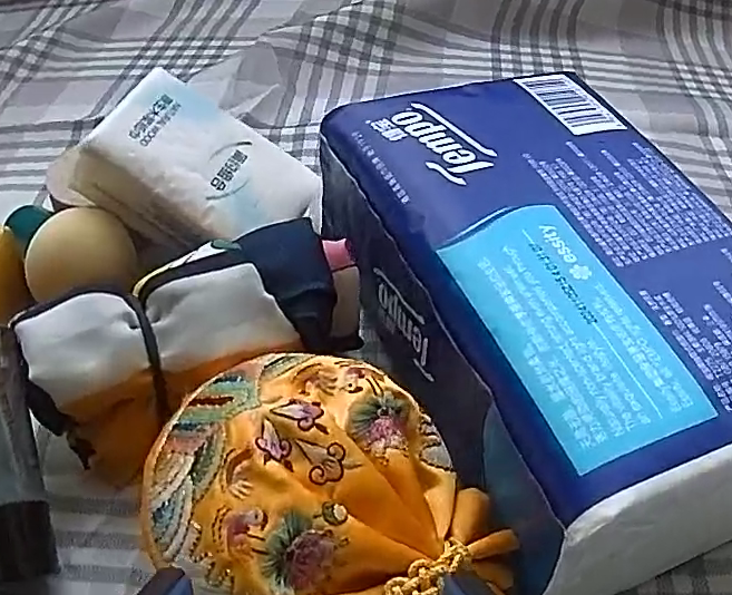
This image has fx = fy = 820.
The spot at (147, 354) is it farther from camera than the spot at (402, 132)?
no
Depth reading at the spot at (181, 251), in m? A rough figure will do.
0.27 m
How much further away from here is the spot at (21, 447) than the spot at (538, 491), in m? A rough figure will do.
0.03 m
Which one is closer up, the spot at (461, 69) or the spot at (731, 408)?
the spot at (731, 408)
